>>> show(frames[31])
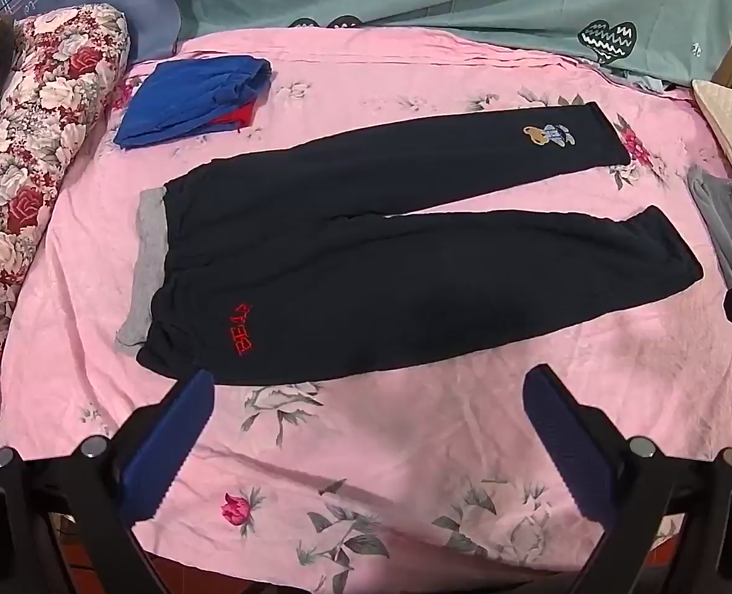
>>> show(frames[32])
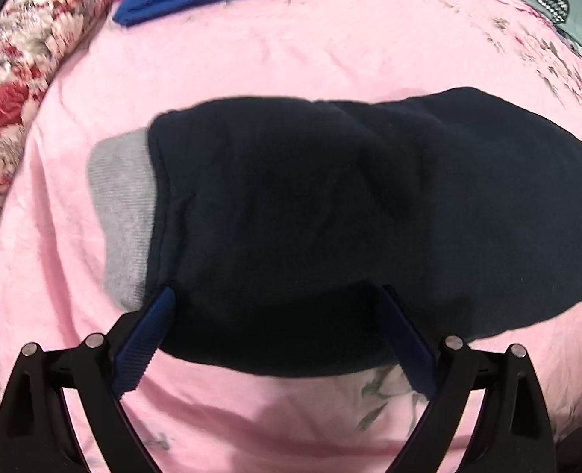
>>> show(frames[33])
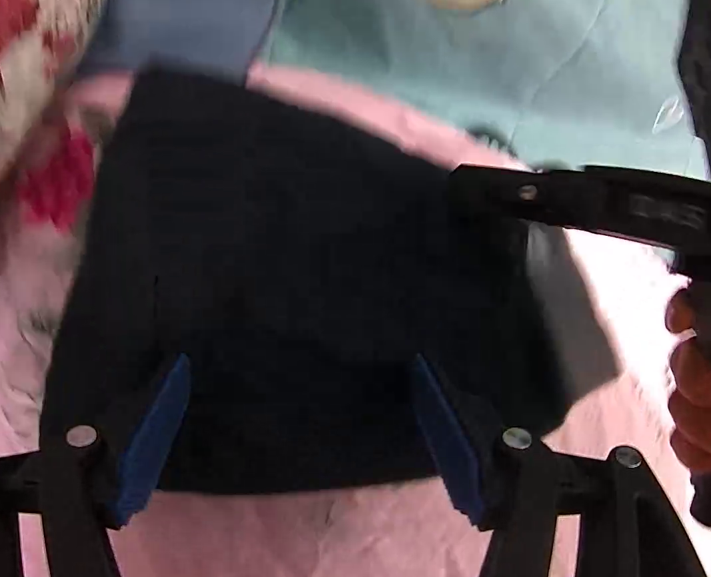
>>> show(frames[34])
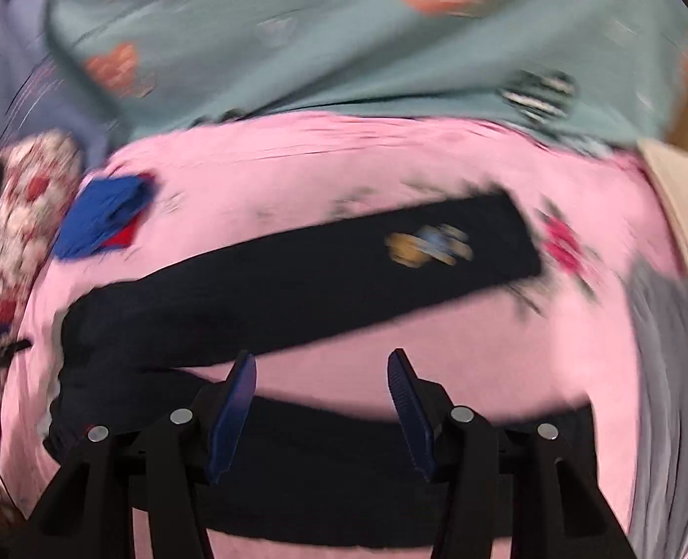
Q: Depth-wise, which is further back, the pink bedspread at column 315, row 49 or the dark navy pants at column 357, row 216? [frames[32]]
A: pink bedspread
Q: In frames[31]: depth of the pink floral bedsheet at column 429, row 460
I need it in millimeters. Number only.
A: 282
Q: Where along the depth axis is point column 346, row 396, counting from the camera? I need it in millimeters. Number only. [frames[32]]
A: 117
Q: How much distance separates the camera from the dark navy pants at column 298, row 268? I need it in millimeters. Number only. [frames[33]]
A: 133
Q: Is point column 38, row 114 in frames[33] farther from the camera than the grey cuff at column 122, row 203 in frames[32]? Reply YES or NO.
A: YES
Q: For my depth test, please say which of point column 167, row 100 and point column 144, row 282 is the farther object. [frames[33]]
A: point column 167, row 100
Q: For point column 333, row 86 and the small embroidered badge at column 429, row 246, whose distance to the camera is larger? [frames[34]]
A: point column 333, row 86
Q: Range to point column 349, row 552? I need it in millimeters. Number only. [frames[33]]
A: 166
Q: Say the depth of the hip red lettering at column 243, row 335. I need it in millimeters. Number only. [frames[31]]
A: 322
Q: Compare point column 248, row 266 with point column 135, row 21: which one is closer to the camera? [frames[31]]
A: point column 248, row 266
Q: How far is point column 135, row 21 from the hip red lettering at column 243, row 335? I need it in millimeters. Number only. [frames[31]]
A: 645
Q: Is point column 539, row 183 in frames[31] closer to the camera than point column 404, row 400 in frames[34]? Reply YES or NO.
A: NO
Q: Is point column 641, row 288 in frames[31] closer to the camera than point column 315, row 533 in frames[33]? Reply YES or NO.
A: NO
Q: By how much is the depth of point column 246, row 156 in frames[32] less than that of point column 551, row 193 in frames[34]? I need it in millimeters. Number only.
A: 240
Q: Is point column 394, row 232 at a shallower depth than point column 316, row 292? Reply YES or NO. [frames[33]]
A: NO
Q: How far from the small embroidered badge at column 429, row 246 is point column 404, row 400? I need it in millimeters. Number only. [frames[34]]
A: 246
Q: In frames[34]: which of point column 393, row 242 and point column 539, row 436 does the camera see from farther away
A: point column 393, row 242
